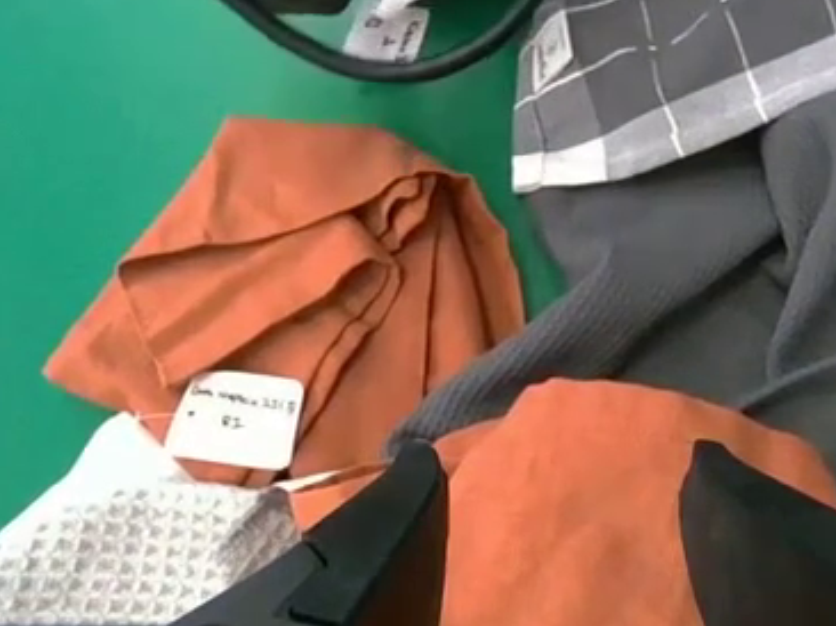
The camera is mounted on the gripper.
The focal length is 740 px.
Input: I want to point straight at the rust orange towel located at (601, 554). In my camera view, up or down?
(A) down
(B) up
Output: (A) down
Input: What forward distance along the approach axis separates the fingertips from the rust orange towel located at (601, 554)?
(A) 0.03 m
(B) 0.06 m
Output: (B) 0.06 m
Input: Is the rust orange towel located at (601, 554) to the gripper's left or to its right?
(A) left
(B) right
Output: (B) right
